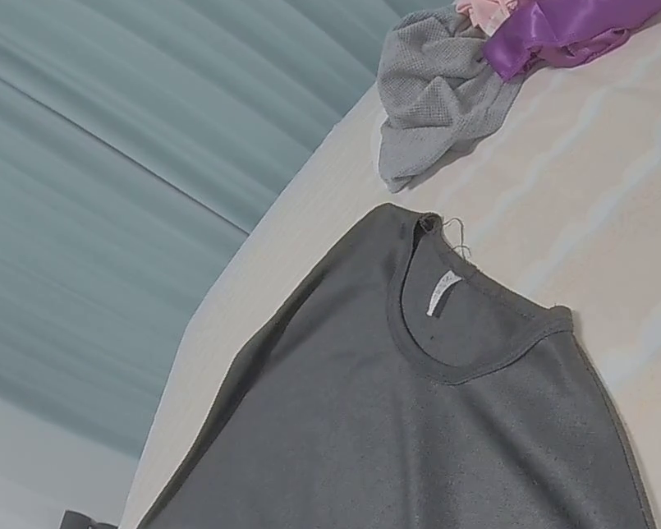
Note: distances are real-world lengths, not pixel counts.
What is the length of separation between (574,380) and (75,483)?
292.4 centimetres

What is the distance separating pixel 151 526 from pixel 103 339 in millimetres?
1764

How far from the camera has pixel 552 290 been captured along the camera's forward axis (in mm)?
191

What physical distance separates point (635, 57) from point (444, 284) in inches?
8.59

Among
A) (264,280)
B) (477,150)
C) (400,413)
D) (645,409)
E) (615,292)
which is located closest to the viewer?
(645,409)

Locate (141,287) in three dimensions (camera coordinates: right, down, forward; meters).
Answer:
(-0.854, 0.072, 1.915)

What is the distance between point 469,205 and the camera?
30.8 centimetres

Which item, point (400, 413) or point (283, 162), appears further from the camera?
point (283, 162)

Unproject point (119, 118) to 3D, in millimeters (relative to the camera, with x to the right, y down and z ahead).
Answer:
(-794, -569, 1589)

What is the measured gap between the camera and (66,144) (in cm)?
162.1

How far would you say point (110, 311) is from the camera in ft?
6.501

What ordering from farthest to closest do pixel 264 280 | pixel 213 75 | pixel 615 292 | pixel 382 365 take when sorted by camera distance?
1. pixel 213 75
2. pixel 264 280
3. pixel 382 365
4. pixel 615 292

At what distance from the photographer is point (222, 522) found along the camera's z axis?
0.343 meters

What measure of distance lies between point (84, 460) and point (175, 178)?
1886mm

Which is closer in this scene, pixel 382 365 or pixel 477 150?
pixel 382 365

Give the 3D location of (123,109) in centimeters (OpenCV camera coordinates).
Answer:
(-77.3, -59.8, 157.6)

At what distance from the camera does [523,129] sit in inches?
12.40

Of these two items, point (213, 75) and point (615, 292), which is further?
point (213, 75)

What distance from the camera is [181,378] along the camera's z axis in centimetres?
102.0

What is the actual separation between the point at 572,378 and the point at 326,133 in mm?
1578

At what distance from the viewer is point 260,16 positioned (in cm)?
145.0

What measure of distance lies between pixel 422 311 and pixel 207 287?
1.747 m

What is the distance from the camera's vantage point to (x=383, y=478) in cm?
20.3
